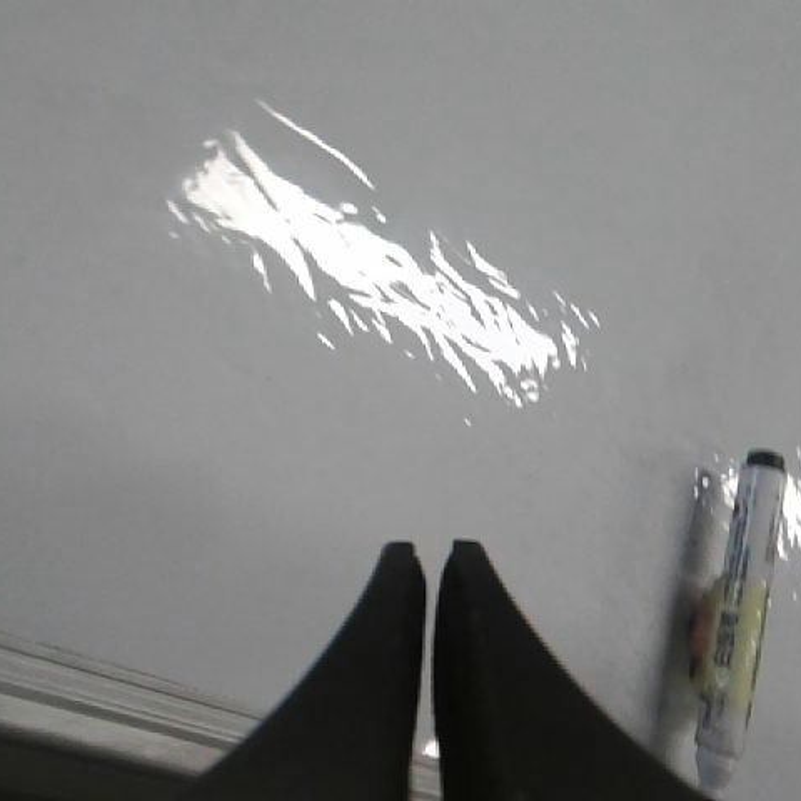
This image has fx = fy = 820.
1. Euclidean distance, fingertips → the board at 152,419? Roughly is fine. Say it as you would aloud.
Eleven centimetres
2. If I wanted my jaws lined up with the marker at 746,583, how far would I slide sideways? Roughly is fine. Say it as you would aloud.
Right: eleven centimetres
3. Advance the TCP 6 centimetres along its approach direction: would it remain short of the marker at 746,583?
Yes
